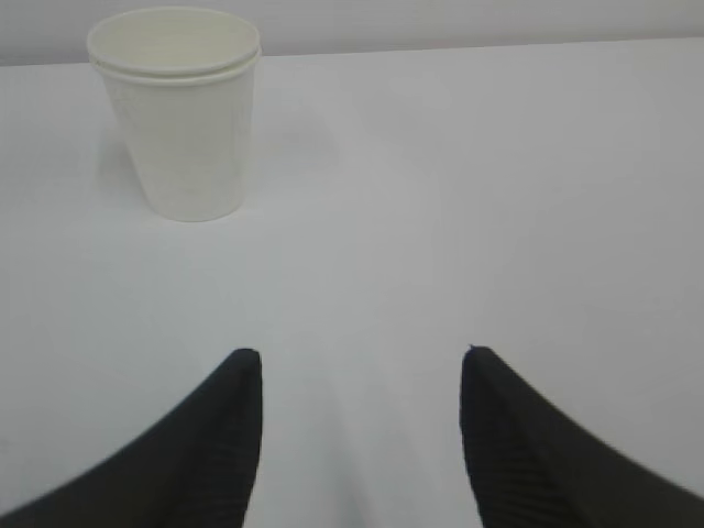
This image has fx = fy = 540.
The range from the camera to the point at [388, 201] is 0.304 m.
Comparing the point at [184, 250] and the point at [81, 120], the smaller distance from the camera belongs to the point at [184, 250].
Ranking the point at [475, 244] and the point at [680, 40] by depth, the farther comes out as the point at [680, 40].
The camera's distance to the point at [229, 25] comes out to 0.265 m.
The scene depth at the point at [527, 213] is 0.306 m.
